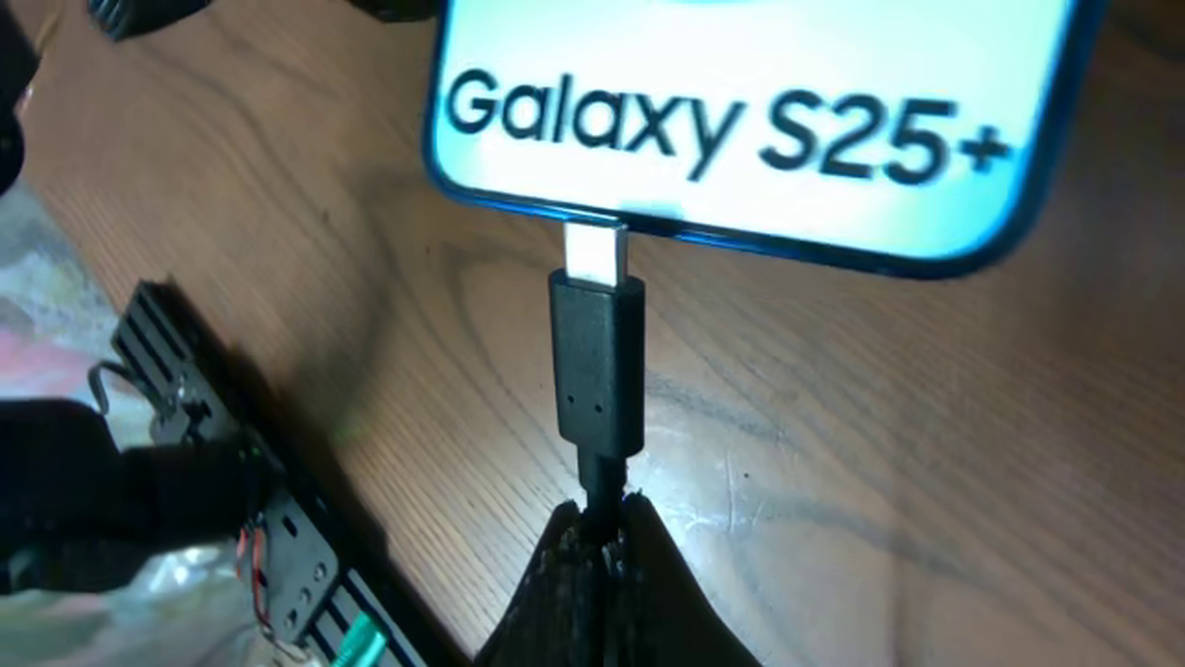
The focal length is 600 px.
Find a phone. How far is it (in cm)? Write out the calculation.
Location: (821, 130)
Opposite edges: (424, 138), (1061, 138)
Apparent size = 1061 − 424 = 637 px
Actual size ≈ 6.9 cm
Depth = focal length × actual size / apparent size = 600 × 6.9 / 637 = 6.5 cm
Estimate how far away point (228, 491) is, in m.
0.357
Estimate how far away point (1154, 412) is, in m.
0.207
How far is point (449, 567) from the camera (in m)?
0.334
